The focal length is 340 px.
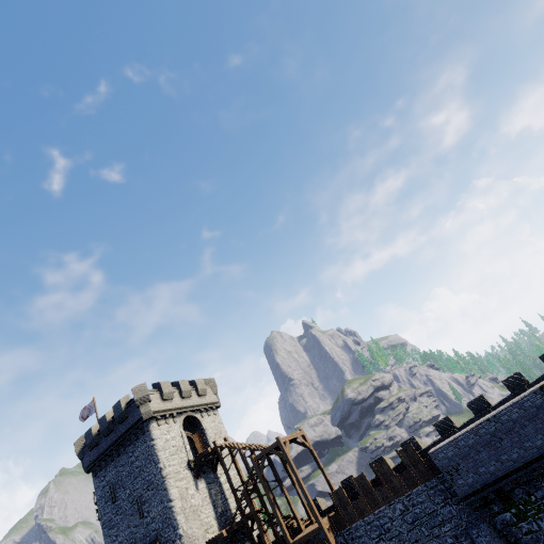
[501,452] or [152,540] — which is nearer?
[501,452]

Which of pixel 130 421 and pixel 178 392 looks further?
pixel 178 392

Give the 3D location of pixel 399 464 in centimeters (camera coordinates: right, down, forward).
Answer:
(926, 1414, 2746)

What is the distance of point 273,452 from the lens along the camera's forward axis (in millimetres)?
27744

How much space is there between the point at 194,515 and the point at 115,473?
30.3 ft

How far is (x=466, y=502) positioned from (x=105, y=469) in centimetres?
3063

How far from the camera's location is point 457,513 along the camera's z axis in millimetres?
22343

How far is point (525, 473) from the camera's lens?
68.1 feet

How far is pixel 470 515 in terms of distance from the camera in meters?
22.0

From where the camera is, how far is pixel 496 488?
21.3 m

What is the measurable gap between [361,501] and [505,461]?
946 cm

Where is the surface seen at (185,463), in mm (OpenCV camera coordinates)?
(-8211, 17174, 31975)

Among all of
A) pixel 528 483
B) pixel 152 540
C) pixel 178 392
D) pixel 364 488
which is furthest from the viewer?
pixel 178 392

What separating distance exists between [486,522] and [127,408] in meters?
28.6

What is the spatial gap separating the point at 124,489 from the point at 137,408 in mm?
7144

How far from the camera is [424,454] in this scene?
87.9 feet

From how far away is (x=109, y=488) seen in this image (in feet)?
107

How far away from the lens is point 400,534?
23606 mm

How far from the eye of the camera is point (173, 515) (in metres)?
28.5

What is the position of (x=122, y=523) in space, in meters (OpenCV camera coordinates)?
(-13.59, 22.05, 31.16)

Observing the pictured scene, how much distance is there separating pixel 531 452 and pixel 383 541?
1081cm

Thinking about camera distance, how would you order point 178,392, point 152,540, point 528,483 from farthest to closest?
point 178,392, point 152,540, point 528,483

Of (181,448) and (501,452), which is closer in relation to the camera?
(501,452)
